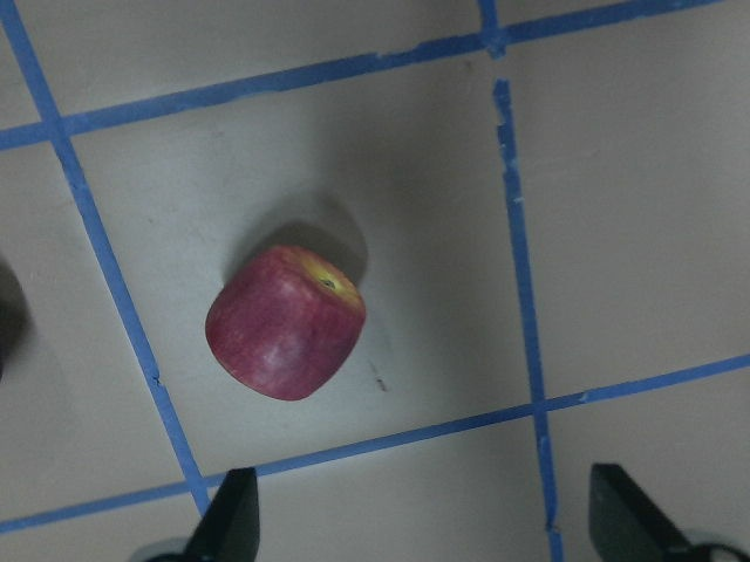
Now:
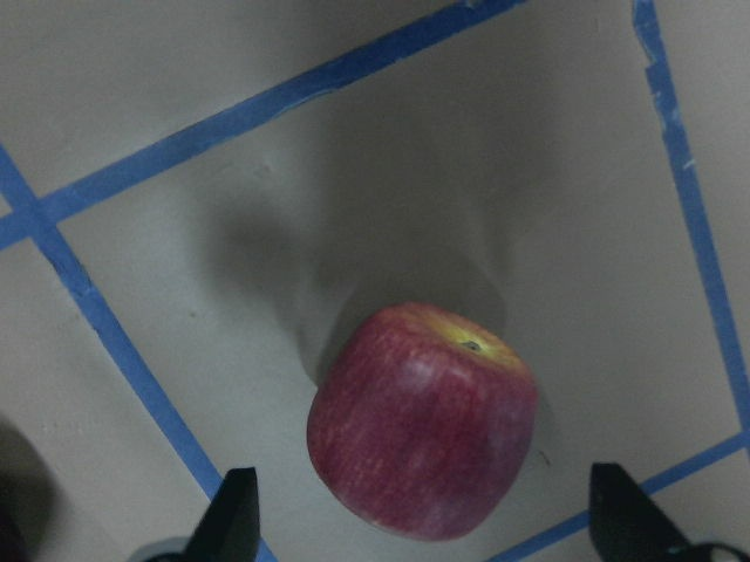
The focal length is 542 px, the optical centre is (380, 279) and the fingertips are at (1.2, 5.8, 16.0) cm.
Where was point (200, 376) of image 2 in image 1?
[147, 264]
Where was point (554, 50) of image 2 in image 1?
[434, 99]
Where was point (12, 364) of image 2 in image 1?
[18, 225]
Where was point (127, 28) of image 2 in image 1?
[144, 20]
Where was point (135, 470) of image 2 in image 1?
[87, 319]
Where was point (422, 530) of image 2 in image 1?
[260, 384]
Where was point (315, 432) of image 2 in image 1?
[211, 312]
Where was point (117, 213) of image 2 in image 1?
[112, 139]
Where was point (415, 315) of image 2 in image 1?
[294, 253]
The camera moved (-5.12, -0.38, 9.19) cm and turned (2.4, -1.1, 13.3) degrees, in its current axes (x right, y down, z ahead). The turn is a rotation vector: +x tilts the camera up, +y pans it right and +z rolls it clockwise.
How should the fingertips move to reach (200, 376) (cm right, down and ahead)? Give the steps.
In image 1: (147, 264)
Lens distortion: small
With the camera's turn undone = (147, 264) rotated by (-2.4, 1.1, -13.3) degrees = (164, 339)
Disparity in y = 339 - 376 = -37 px
Pixels from centre = 339 - 279 = 60 px
Depth = (focal length * move down - pixels from centre * move ahead) / disparity = (542 * (-0.38) - 60 * 9.19) / (-37) = (-205.96 - 551.4) / (-37) = -757.36 / (-37) = 20.5 cm
Right of the camera = (x - centre x) * depth / focal length = (200 - 380) * 20.5 / 542 = -6.8 cm
Down from the camera = (y - centre y) * depth / focal length = (376 - 279) * 20.5 / 542 = 3.7 cm
From the fingertips = (right, down, depth) - fingertips = (-6.8, 3.7, 20.5) - (1.2, 5.8, 16.0) = (-8.0, -2.1, 4.5) cm
If I closed now, would that point be between the fingertips? no
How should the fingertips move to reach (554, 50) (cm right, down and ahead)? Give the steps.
In image 1: (434, 99)
Lens distortion: small
With the camera's turn undone = (434, 99) rotated by (-2.4, 1.1, -13.3) degrees = (404, 115)
Disparity in x = 404 - 554 = -150 px
Pixels from centre = 404 - 380 = 24 px
Depth = (focal length * move right - pixels from centre * move ahead) / disparity = (542 * (-5.12) - 24 * 9.19) / (-150) = (-2775.04 - 220.56) / (-150) = -2995.6 / (-150) = 20.0 cm
Right of the camera = (x - centre x) * depth / focal length = (554 - 380) * 20.0 / 542 = 6.4 cm
Down from the camera = (y - centre y) * depth / focal length = (50 - 279) * 20.0 / 542 = -8.5 cm
From the fingertips = (right, down, depth) - fingertips = (6.4, -8.5, 20.0) - (1.2, 5.8, 16.0) = (5.2, -14.3, 4.0) cm
If I closed now, would that point be between the fingertips? no
